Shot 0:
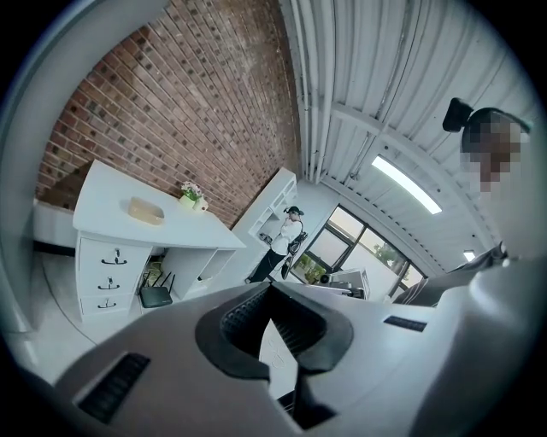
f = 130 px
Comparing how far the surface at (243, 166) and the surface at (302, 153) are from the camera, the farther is the surface at (302, 153).
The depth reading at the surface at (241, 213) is 191 cm.
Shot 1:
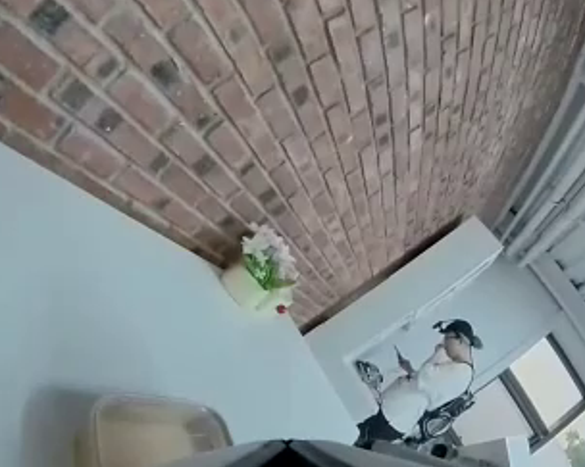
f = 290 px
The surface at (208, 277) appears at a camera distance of 65 cm.
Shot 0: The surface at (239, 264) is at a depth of 169 cm.
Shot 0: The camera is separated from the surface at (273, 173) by 194 cm.
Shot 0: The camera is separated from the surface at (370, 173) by 188 cm.
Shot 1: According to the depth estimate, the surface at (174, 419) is 22 cm from the camera.
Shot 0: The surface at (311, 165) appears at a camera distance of 229 cm.
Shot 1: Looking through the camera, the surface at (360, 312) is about 150 cm away.
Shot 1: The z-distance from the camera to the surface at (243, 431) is 36 cm.
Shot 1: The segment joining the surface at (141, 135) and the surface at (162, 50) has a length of 13 cm.
